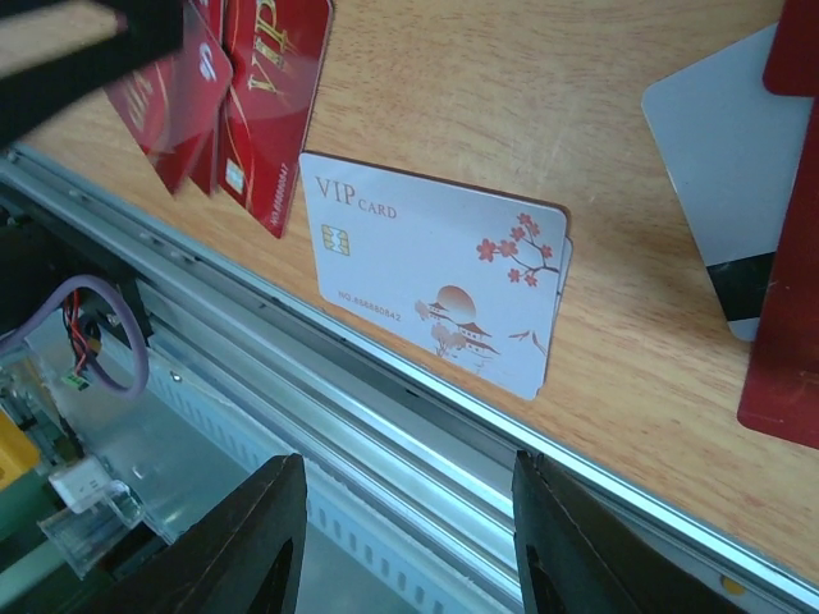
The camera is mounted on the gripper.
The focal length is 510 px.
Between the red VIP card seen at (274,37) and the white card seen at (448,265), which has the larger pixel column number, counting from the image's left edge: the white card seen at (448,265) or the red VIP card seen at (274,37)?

the white card

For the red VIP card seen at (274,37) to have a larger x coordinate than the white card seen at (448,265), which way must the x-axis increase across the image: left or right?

left

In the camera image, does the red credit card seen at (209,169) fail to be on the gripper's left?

no

